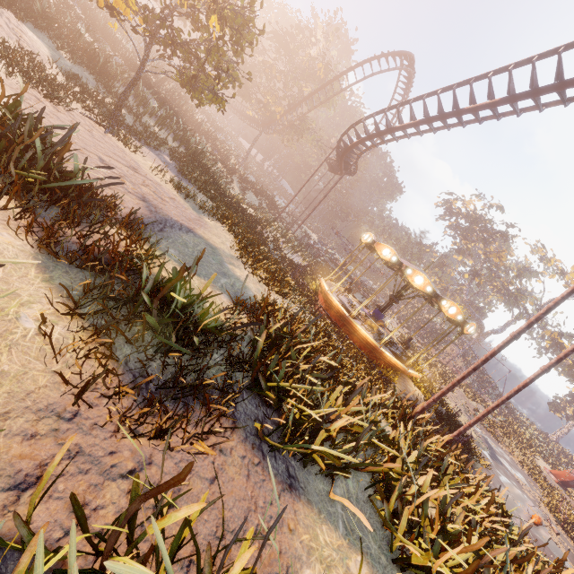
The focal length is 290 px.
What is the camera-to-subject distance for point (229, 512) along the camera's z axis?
114 inches

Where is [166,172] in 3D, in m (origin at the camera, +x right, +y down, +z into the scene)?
(-4.47, -4.23, 10.62)

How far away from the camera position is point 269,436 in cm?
411

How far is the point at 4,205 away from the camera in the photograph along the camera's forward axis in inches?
151

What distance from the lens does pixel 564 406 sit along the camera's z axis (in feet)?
205

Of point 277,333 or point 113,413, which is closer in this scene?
point 113,413

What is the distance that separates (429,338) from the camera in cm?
5309

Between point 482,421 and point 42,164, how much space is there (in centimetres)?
3783

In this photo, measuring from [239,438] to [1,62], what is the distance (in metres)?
10.9

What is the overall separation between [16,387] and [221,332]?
8.86ft

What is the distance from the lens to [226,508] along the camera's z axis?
2893mm

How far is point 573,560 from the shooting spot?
51.2ft

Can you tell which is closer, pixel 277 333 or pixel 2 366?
pixel 2 366

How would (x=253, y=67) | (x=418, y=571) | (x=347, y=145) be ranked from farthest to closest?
(x=253, y=67) → (x=347, y=145) → (x=418, y=571)

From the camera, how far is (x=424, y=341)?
160 feet

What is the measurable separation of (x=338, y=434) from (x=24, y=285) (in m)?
5.30

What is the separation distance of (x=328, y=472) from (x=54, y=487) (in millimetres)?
3198

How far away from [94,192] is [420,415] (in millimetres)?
9705

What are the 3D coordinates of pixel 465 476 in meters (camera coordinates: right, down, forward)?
(4.26, 4.54, 6.87)

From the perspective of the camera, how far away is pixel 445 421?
14250 millimetres

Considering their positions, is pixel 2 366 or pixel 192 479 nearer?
pixel 2 366

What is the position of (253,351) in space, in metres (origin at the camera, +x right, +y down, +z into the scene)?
(-0.57, 1.10, 4.91)

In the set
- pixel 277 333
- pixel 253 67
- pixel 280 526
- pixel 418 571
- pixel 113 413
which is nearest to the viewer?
pixel 113 413
